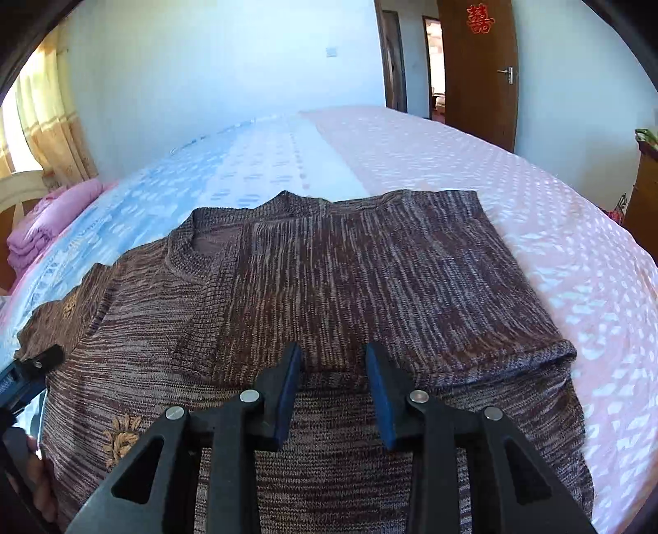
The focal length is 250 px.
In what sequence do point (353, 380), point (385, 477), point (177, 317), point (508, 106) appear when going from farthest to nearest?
point (508, 106) → point (177, 317) → point (353, 380) → point (385, 477)

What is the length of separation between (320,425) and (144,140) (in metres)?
2.310

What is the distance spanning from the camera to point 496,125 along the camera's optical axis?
1427 millimetres

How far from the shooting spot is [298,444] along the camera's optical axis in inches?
3.55

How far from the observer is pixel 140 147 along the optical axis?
4.574ft

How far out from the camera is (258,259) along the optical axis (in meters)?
0.171

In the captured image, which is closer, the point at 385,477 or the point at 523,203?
the point at 385,477

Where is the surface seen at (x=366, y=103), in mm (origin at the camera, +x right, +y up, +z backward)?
(284, 1451, -1649)

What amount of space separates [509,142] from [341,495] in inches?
88.49

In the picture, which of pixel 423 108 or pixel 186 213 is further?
pixel 423 108

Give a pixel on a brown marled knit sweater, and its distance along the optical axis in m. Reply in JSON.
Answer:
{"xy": [329, 287], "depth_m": 0.149}

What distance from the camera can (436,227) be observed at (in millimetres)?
179

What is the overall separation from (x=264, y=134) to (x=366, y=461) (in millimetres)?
714

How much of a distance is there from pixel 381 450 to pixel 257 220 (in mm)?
195

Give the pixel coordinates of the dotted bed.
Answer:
[554, 214]

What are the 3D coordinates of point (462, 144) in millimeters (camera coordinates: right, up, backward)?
(238, 252, -365)

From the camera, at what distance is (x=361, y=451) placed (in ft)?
0.284

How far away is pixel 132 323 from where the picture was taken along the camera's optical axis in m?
0.140

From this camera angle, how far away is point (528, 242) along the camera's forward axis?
0.529ft
